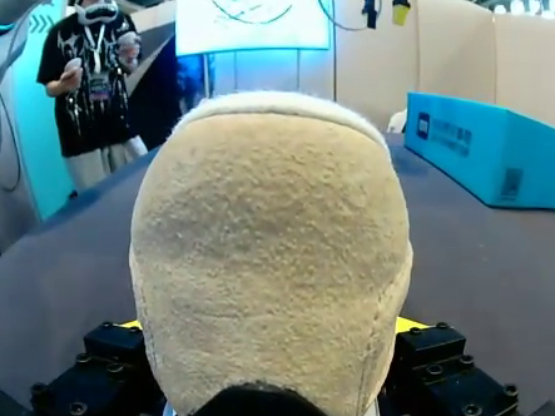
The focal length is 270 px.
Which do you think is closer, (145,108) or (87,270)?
(87,270)

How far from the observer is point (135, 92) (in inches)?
58.98

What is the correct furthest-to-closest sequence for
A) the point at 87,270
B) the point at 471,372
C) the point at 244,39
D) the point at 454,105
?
the point at 244,39, the point at 454,105, the point at 87,270, the point at 471,372

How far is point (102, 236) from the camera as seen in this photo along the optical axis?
240 millimetres

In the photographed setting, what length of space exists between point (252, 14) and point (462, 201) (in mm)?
1719

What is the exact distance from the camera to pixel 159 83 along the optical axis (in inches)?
64.80

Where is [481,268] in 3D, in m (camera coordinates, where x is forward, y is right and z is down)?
(0.178, 0.182, 0.052)

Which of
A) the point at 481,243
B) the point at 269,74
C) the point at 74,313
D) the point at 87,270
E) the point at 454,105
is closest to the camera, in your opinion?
the point at 74,313

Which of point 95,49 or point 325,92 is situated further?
point 325,92

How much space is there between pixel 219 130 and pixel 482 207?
381mm

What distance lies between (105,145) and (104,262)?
3.042 ft

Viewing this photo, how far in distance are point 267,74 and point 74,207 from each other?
1.76m

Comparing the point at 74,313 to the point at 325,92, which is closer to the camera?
the point at 74,313

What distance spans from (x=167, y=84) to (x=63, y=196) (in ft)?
4.41

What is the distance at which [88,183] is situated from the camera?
0.88m

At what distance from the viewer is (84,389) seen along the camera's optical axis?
0.04 metres

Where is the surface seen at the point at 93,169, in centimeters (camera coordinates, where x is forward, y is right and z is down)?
(87.6, -74.6, -16.1)

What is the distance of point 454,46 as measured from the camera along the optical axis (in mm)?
1409

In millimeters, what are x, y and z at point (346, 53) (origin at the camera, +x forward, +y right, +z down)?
(1626, 496, -1120)

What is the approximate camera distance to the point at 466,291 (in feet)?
0.52

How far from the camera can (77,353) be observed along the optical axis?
11.0 centimetres

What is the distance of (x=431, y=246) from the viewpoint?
0.708ft

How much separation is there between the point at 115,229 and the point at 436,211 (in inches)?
14.75
